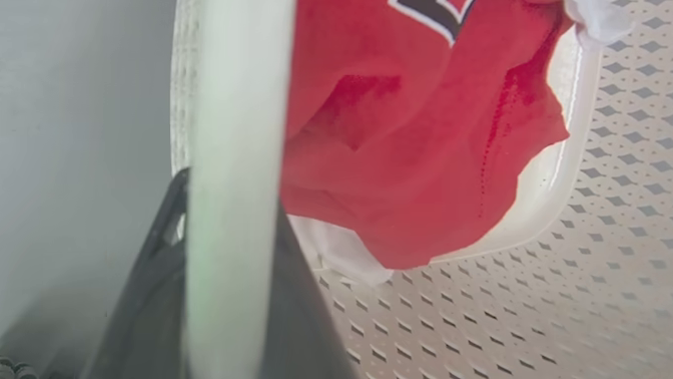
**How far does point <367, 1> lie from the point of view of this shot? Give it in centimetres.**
16.4 cm

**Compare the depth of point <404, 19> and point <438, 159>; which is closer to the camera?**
point <404, 19>

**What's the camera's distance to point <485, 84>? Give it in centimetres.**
21.2 cm

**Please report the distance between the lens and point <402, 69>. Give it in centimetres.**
17.4 cm

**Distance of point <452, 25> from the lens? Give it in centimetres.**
18.4 cm

